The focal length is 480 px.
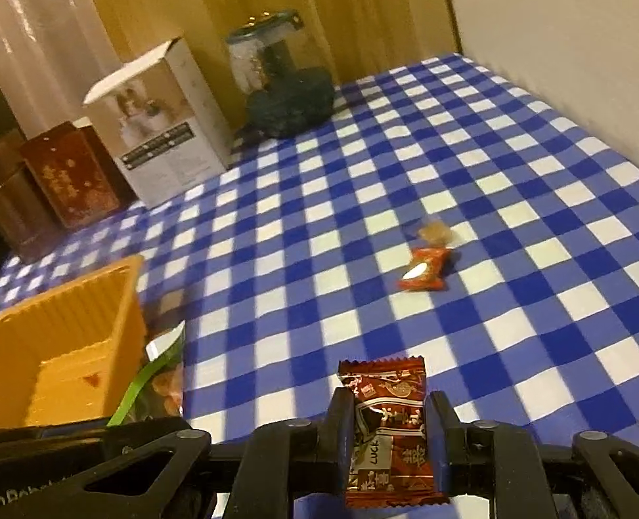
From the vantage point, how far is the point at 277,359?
0.35 meters

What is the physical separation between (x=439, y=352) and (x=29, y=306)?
16.15 inches

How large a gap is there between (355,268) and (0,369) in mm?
380

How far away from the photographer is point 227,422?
325 millimetres

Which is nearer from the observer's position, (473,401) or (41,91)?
(473,401)

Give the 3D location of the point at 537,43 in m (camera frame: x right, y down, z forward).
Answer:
(0.236, -0.248, 0.475)

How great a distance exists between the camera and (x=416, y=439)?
0.12 m

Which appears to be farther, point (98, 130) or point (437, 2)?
point (437, 2)

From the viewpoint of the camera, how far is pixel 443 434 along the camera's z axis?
97mm

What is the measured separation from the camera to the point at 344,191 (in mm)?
502

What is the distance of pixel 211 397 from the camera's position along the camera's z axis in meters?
0.35

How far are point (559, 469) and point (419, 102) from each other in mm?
591

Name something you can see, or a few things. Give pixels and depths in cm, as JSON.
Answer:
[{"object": "red candy", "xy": [391, 435], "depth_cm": 12.8}, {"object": "bench", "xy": [587, 257], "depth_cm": 31.6}]

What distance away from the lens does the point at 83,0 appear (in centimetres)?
128.7

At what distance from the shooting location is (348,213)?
468mm

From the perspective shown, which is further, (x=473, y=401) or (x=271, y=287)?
(x=271, y=287)

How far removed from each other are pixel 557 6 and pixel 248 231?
1.290ft

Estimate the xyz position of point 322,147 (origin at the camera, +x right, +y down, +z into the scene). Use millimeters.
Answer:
(1, -138, 599)
